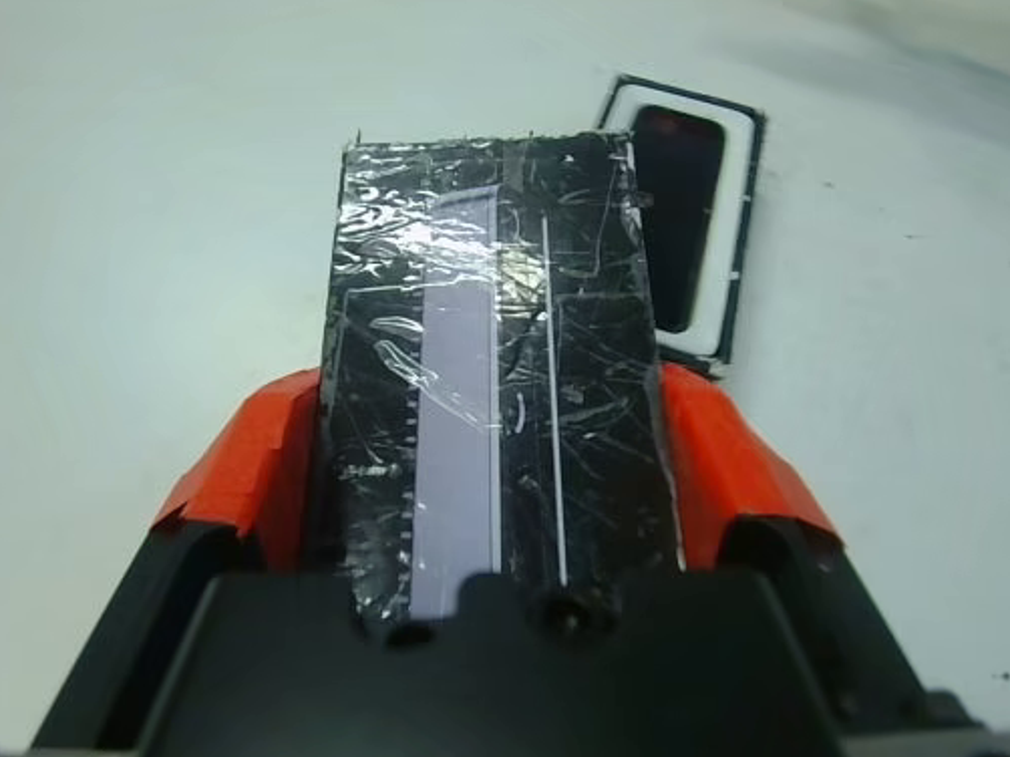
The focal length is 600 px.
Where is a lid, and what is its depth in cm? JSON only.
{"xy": [487, 367], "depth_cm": 11.2}
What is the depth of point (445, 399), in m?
0.110
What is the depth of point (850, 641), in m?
0.065
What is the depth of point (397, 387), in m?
0.112
